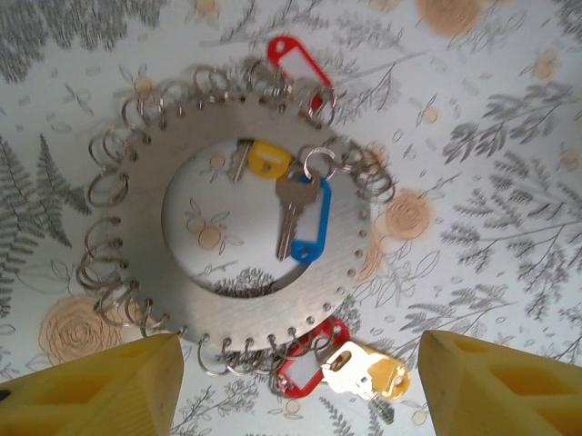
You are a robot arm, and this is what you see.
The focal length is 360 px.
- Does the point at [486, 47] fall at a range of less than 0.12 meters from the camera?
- no
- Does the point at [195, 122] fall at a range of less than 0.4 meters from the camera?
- yes
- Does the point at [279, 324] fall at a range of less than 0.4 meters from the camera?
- yes
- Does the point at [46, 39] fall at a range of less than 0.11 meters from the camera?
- no
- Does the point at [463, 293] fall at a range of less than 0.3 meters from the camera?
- yes
